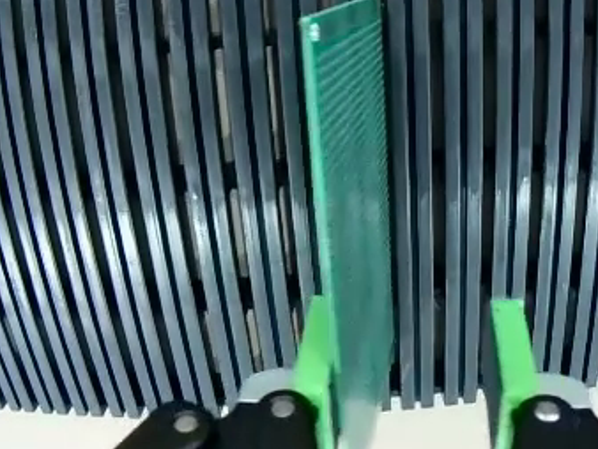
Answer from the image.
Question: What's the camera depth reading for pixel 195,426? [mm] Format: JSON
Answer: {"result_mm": 103}

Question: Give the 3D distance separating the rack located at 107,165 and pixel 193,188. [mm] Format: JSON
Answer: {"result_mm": 30}

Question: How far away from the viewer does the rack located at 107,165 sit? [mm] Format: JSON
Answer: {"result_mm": 195}

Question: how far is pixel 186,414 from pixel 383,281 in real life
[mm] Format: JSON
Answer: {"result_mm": 95}

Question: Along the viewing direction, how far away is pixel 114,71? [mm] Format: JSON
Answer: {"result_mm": 183}

